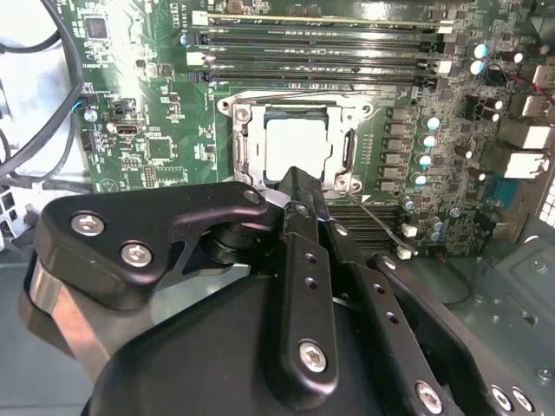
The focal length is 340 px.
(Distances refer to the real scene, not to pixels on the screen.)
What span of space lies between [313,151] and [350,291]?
6.02 inches

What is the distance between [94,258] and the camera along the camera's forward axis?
0.07m

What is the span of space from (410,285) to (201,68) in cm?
17.9

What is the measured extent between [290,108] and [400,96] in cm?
7.5

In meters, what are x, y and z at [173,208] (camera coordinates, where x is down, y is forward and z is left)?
(0.001, 0.089, 0.026)

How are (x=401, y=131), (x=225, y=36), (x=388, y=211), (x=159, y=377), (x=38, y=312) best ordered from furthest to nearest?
(x=388, y=211)
(x=401, y=131)
(x=225, y=36)
(x=38, y=312)
(x=159, y=377)

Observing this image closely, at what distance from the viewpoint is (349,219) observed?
26.8 centimetres

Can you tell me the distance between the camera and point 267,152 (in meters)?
0.23

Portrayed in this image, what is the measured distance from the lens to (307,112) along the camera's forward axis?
0.751 feet

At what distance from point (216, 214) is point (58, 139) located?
0.690 feet

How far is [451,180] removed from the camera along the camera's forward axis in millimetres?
259

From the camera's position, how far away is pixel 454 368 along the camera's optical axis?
8.9 centimetres

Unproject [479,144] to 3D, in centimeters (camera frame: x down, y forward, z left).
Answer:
(-4.5, 24.7, -14.7)

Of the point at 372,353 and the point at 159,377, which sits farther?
the point at 372,353

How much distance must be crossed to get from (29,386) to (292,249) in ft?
0.81

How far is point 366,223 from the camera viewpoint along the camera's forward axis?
0.27 meters

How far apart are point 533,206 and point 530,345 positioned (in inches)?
3.68

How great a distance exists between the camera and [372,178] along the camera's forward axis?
0.26m

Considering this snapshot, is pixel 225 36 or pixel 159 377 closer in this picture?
pixel 159 377

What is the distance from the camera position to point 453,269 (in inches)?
10.44

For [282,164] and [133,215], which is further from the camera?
[282,164]

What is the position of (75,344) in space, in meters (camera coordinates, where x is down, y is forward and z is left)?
(0.028, 0.068, 0.040)

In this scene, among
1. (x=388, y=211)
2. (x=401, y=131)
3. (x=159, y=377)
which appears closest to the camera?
(x=159, y=377)
